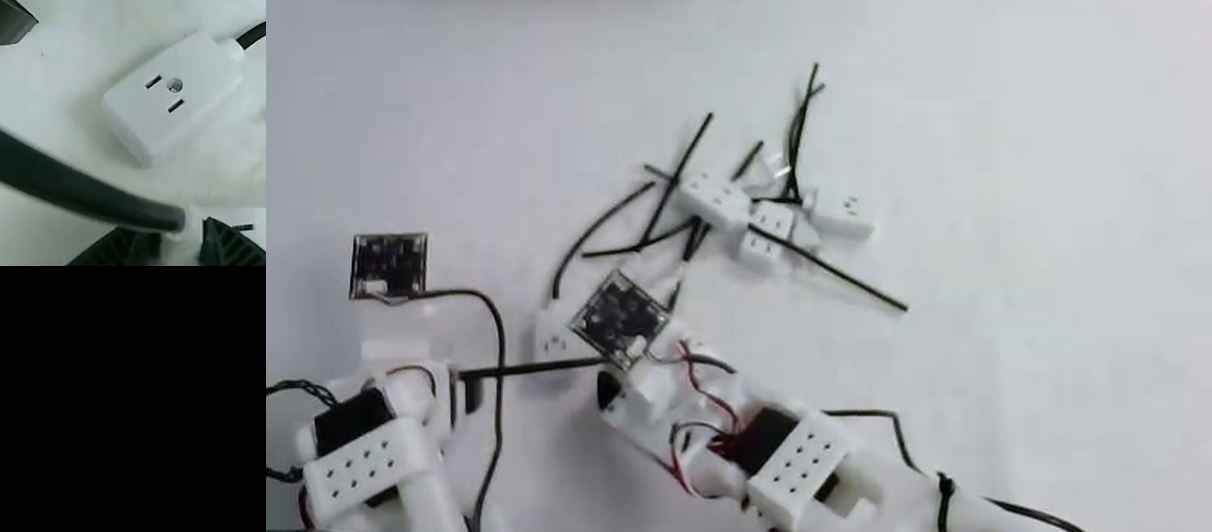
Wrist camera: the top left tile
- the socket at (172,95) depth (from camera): 16.1 centimeters
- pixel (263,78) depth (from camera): 18.7 centimeters
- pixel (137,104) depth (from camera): 16.0 centimeters
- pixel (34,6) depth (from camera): 20.9 centimeters
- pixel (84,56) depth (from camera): 19.8 centimeters
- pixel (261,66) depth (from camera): 18.9 centimeters
